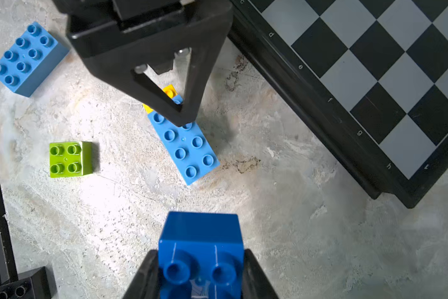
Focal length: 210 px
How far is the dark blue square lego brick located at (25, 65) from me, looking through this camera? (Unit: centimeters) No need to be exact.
20 centimeters
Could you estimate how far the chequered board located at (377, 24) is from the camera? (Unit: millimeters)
202 millimeters
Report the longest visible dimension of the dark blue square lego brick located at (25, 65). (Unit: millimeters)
62 millimeters
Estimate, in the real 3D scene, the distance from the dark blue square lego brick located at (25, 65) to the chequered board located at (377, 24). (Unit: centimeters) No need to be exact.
34 centimeters
